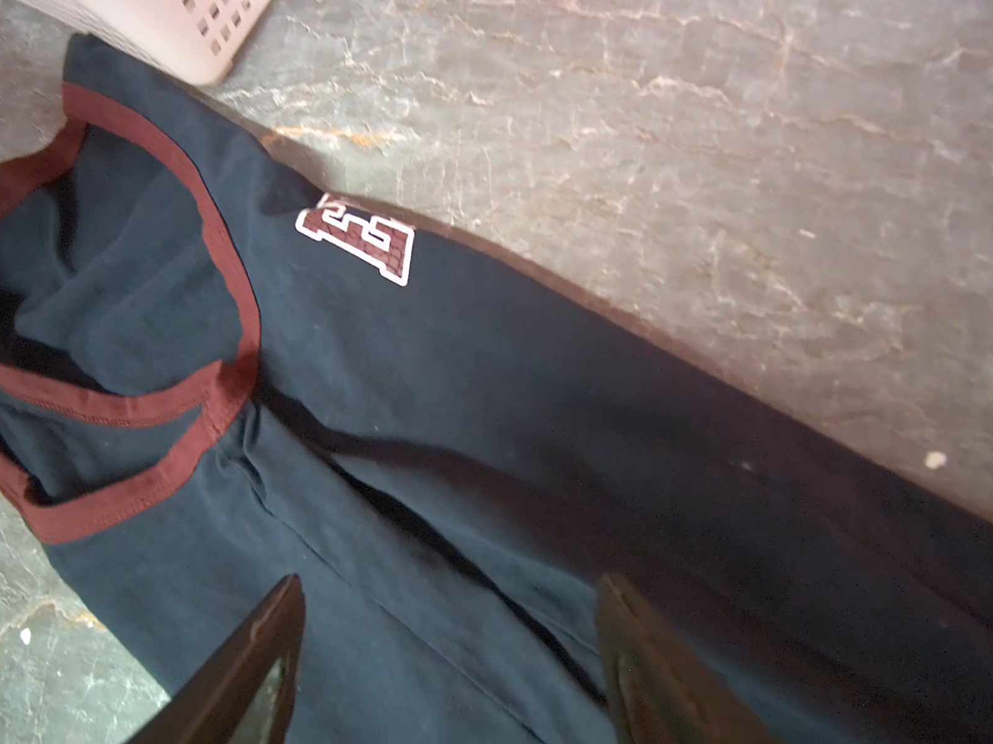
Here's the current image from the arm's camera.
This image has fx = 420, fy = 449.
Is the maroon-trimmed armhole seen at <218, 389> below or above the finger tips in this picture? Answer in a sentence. In the picture, the maroon-trimmed armhole seen at <218, 389> is above the finger tips.
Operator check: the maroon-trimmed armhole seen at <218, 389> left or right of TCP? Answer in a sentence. Relative to my fingers, the maroon-trimmed armhole seen at <218, 389> is on my left.
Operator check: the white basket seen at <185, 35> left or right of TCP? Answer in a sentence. Relative to my fingers, the white basket is on my left.
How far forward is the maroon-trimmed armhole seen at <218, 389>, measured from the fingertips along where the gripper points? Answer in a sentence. The along-axis distance from the fingertips to the maroon-trimmed armhole seen at <218, 389> works out to 109 mm.
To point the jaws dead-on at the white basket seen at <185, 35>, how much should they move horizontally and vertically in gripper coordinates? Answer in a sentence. The sideways and vertical offset from the gripper's axis to the white basket seen at <185, 35> is 138 mm left and 136 mm up.
